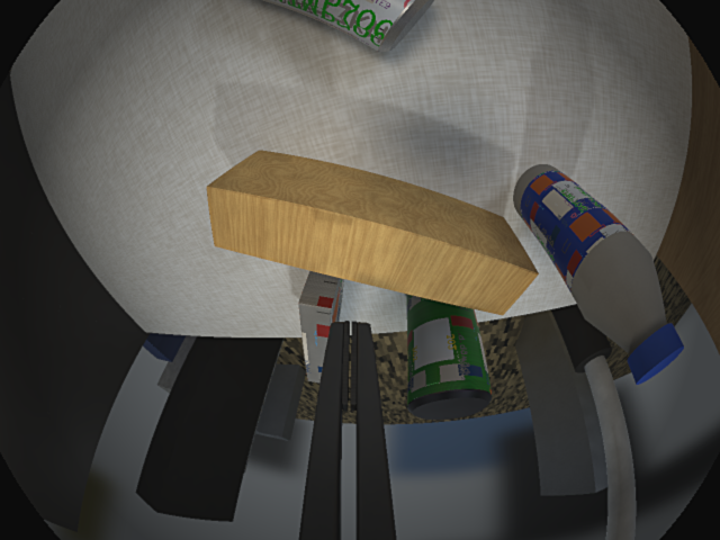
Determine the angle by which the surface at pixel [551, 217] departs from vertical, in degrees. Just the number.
0

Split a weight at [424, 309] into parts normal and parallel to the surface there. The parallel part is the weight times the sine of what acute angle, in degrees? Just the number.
90

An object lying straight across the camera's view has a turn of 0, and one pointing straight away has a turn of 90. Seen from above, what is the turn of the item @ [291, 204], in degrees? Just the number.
13

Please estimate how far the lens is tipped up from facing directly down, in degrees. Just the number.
42

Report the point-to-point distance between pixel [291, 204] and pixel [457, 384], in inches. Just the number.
5.8

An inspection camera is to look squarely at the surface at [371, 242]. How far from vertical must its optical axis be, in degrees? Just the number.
0

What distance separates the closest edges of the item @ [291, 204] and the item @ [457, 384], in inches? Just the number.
1.1

